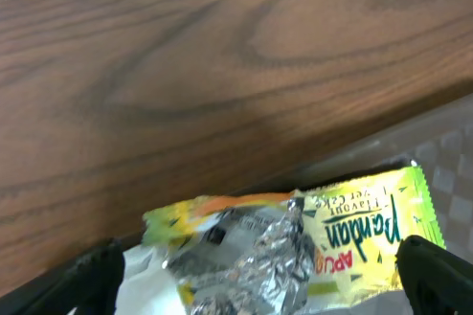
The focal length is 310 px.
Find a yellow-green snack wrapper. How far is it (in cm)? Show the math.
Location: (365, 211)
Edge pixels: (350, 180), (380, 293)
Span in pixels = √((380 − 350)² + (293 − 180)²) = 117 px
Real span ≈ 5.4 cm
Depth = focal length × real span ÷ span in pixels = 310 × 5.4 ÷ 117 = 14.3 cm
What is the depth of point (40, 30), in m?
0.19
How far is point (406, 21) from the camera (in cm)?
20.7
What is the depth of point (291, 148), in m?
0.17
